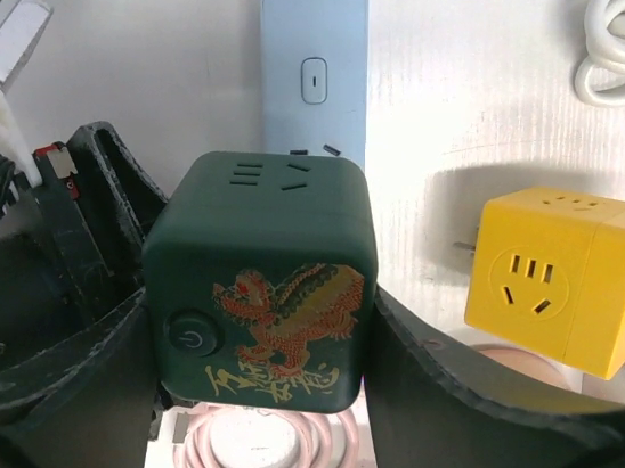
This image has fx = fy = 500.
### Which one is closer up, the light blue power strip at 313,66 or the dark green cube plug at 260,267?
dark green cube plug

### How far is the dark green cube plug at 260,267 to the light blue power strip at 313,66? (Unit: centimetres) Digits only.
12.2

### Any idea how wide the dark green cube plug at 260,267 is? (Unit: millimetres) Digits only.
53

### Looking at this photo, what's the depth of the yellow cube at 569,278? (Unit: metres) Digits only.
0.188

